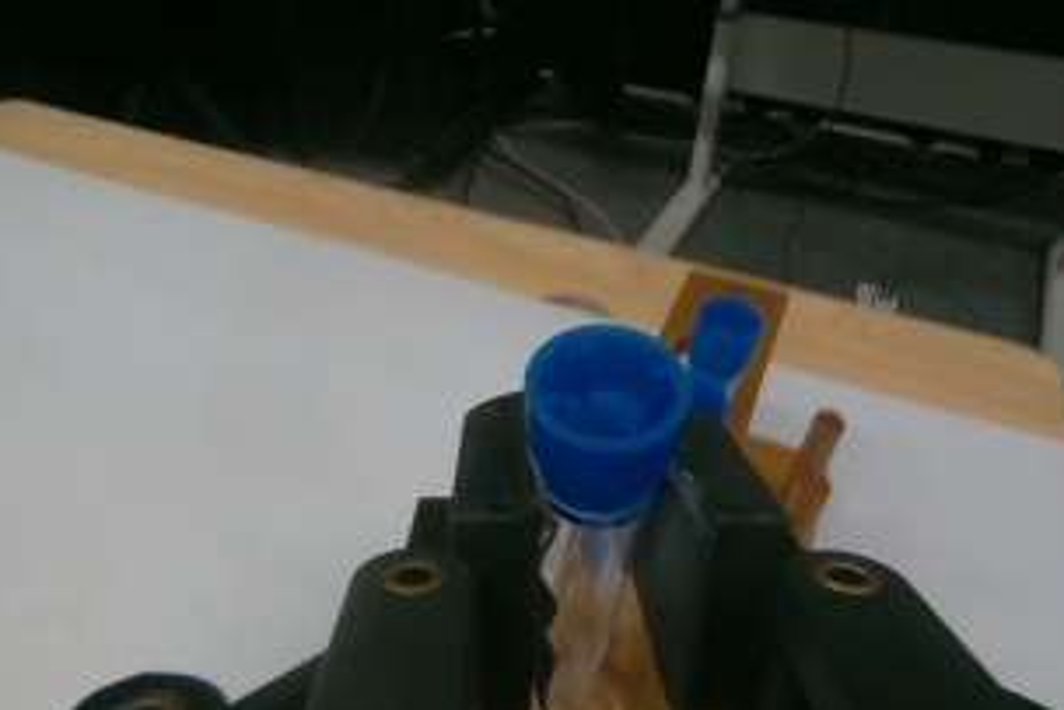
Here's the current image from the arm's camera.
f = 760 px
Input: How wide is the blue cap near (607, 375) from the gripper's point of view? I need it in millimeters.
Output: Close to 16 mm.
